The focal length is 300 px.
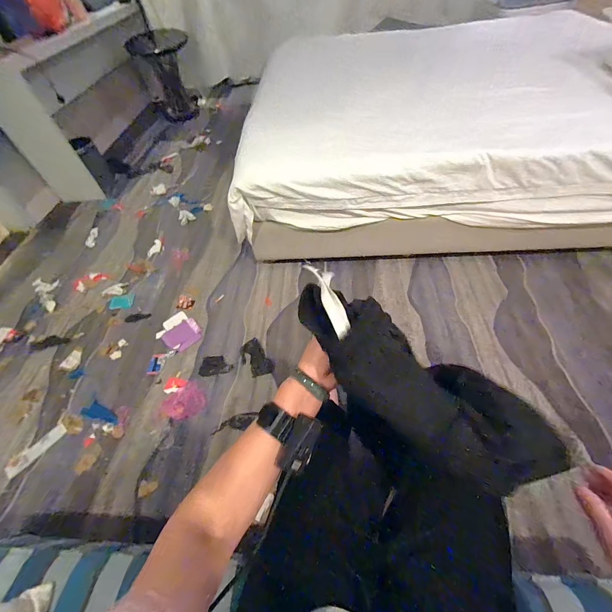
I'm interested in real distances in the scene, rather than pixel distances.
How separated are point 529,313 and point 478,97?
0.874 meters

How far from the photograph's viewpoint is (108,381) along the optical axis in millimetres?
1148

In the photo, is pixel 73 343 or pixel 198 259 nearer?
pixel 73 343

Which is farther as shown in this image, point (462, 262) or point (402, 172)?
point (462, 262)

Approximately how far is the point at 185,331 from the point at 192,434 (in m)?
0.432

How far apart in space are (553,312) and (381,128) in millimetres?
1088

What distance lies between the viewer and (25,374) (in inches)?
45.81

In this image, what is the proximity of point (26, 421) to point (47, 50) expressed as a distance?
1.921 m

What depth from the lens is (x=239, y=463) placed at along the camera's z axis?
370mm

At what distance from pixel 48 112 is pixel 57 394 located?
1650 millimetres

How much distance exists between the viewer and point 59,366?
118.6 centimetres

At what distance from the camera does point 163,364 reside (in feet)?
3.805

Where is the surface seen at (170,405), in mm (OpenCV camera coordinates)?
(-490, 360, 1072)

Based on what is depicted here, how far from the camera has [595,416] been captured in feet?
3.050

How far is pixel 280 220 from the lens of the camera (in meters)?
1.195

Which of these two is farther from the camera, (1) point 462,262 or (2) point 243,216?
(1) point 462,262

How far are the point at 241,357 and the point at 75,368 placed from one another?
27.18 inches

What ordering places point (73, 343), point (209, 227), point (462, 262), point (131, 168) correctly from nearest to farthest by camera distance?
point (73, 343), point (462, 262), point (209, 227), point (131, 168)

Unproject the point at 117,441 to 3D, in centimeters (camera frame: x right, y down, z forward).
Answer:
(-64.8, 46.6, 102.1)

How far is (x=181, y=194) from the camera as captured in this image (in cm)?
186.6

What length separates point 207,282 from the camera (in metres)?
1.408

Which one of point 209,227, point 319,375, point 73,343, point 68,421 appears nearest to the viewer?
point 319,375

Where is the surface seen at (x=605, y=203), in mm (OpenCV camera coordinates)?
(1146, -392, 1134)
